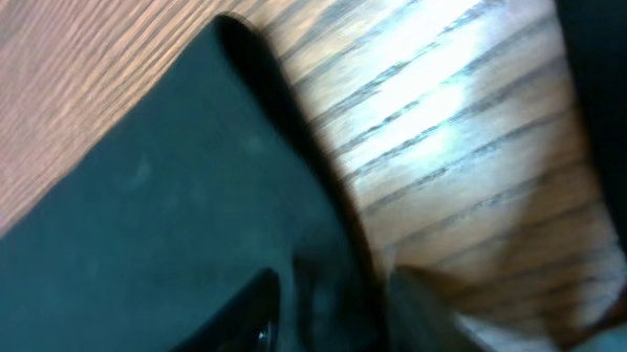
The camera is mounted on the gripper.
Compared with the jaws, the dark fabric at column 613, row 7 is off to the right.
